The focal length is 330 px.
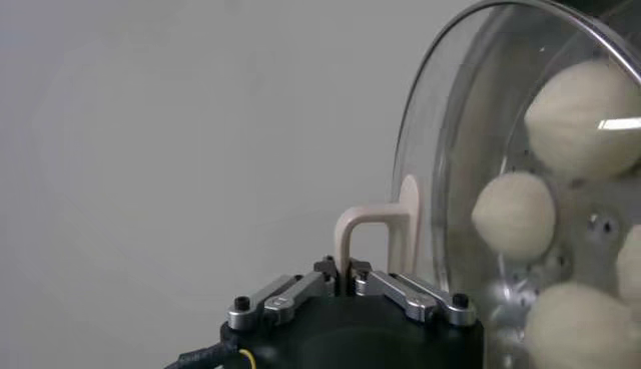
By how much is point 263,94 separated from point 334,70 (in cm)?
11.8

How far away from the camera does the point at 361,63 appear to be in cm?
51.0

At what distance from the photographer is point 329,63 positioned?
1.684 feet

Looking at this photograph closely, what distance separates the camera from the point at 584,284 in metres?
0.24

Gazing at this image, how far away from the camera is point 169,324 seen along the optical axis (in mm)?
575

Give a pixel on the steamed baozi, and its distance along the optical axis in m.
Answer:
(514, 214), 0.275 m

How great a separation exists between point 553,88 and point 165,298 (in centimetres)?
61.2

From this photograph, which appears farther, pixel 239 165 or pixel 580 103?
pixel 239 165

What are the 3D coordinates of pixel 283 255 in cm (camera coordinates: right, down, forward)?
(-6.7, 11.3, 55.3)

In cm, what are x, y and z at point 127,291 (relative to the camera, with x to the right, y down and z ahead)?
(-34.3, 18.1, 57.1)

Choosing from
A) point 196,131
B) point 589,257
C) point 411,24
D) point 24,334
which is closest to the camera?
point 589,257

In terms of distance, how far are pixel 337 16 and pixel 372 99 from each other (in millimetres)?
135

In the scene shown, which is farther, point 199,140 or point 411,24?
point 199,140

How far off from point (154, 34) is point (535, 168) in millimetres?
565

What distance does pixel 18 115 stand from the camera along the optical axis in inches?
21.37

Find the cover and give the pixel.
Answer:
[471, 120]

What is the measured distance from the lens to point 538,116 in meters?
0.22

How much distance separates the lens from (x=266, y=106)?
1.734 ft

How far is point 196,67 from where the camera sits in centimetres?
52.7
